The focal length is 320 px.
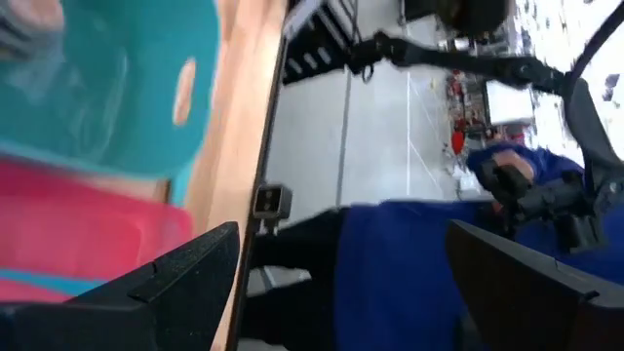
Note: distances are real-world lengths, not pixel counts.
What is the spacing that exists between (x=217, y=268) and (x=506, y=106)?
600.2cm

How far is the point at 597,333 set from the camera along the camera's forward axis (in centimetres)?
5.6

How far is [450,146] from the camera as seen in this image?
19.592 ft

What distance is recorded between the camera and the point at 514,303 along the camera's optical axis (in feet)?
0.25

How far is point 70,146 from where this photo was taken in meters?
0.27

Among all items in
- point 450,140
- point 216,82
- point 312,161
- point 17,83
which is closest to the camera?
point 17,83

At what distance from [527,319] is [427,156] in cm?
525.2

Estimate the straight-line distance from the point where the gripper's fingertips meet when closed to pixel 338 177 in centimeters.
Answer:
251.7

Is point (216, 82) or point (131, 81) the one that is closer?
point (131, 81)

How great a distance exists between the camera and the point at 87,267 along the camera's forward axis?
0.27 metres

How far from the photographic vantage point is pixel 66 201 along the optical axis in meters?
0.26

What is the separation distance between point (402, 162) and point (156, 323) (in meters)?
4.16

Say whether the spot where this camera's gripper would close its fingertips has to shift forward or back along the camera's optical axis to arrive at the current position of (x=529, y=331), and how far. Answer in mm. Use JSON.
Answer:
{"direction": "back", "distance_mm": 39}

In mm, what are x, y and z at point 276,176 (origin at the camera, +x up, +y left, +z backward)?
(10, 236, -1949)

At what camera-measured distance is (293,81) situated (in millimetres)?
841

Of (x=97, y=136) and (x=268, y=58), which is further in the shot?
(x=268, y=58)

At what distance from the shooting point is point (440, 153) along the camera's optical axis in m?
5.45

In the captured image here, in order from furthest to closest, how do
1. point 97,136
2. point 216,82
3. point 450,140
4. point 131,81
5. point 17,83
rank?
point 450,140 → point 216,82 → point 131,81 → point 97,136 → point 17,83

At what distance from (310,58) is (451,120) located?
19.783 ft

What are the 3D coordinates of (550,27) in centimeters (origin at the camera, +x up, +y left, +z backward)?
(206.5, -322.8, -428.0)

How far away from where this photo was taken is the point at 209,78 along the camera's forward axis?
259 millimetres

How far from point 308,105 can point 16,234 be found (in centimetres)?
218.5

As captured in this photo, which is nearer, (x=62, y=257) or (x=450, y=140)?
(x=62, y=257)

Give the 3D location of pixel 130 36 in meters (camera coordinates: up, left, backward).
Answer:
(0.144, 0.188, -0.318)

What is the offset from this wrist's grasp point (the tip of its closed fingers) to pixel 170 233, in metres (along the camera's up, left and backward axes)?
(-0.035, 0.153, -0.200)

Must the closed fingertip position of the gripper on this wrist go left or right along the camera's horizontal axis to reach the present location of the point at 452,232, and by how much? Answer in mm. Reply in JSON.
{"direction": "right", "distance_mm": 35}

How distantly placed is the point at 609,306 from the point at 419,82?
18.075 feet
